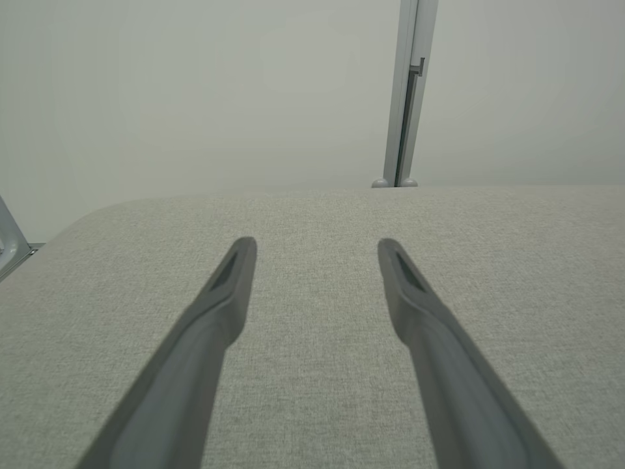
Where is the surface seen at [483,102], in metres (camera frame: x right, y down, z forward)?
(0.364, -0.281, 0.651)

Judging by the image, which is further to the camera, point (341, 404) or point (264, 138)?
point (264, 138)

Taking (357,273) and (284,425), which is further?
(357,273)

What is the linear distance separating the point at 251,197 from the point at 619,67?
0.791m

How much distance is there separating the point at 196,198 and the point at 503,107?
0.647m

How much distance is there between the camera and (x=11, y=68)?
0.637m

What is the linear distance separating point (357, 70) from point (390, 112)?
0.111 metres

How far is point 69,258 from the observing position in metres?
0.346

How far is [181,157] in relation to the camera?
745 millimetres

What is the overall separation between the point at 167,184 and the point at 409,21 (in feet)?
2.095

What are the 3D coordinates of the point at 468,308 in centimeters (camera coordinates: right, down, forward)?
(12.1, 5.8, 24.4)

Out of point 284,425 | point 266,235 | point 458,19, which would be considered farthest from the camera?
point 458,19

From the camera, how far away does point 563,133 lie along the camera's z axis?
2.225 feet

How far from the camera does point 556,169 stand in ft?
2.391

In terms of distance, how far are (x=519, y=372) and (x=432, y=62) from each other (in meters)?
0.608

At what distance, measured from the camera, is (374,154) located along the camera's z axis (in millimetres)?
727

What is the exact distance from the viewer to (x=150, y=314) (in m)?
0.262

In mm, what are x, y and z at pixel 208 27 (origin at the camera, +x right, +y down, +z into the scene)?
(-197, -393, 592)

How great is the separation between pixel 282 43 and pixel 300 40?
35 mm

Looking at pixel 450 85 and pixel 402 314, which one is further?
pixel 450 85

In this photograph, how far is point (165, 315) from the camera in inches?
10.21

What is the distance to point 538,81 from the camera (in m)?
0.621

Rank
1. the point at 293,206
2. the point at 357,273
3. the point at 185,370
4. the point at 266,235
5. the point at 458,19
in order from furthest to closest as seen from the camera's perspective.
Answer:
1. the point at 458,19
2. the point at 293,206
3. the point at 266,235
4. the point at 357,273
5. the point at 185,370
